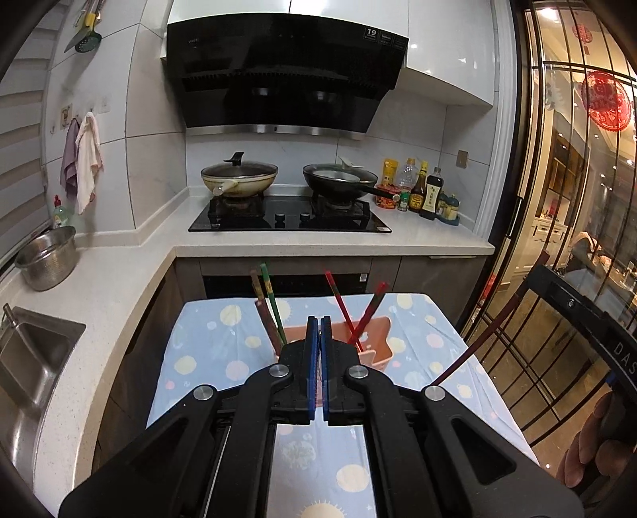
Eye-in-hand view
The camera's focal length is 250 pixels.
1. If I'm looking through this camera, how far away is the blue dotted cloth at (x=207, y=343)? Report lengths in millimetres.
451 millimeters.
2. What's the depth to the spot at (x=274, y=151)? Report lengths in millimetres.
1137 millimeters.
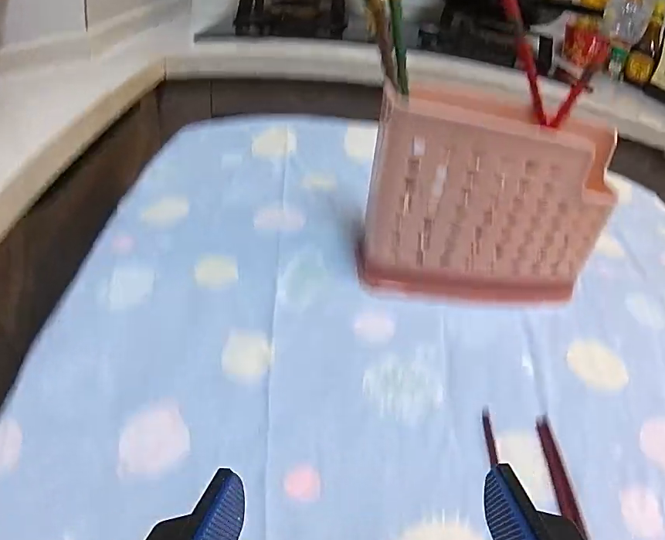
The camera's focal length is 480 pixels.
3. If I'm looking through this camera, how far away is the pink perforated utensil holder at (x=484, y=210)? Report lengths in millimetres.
309 millimeters.
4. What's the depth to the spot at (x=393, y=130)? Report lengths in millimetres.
282 millimeters.
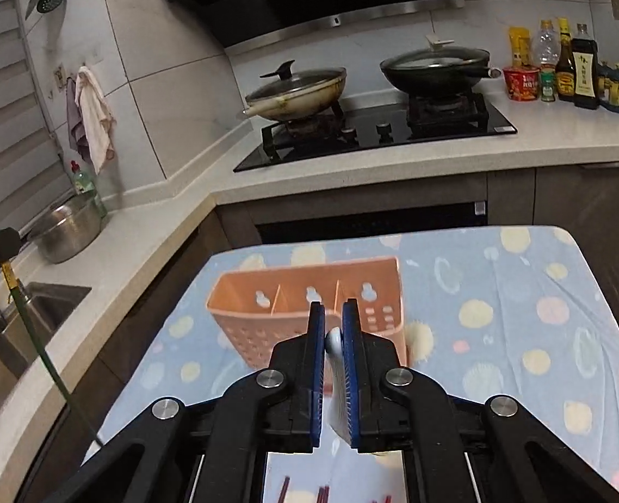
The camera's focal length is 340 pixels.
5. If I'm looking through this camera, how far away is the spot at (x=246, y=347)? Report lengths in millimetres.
344 millimeters.
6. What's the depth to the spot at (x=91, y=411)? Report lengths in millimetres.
463 millimeters.
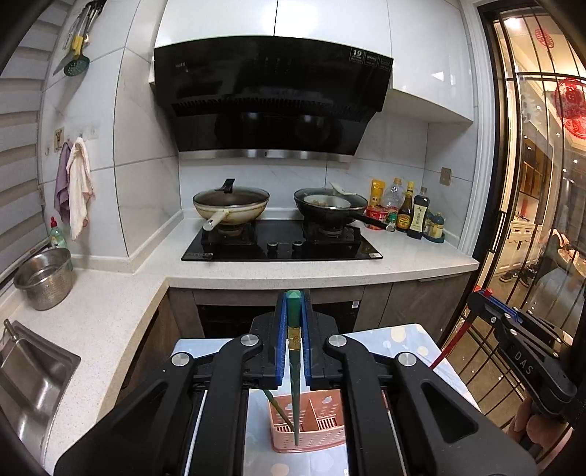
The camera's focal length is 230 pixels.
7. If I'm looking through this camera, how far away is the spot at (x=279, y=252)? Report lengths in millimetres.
832 millimeters.
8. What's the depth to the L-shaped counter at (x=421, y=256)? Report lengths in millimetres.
862 millimeters.
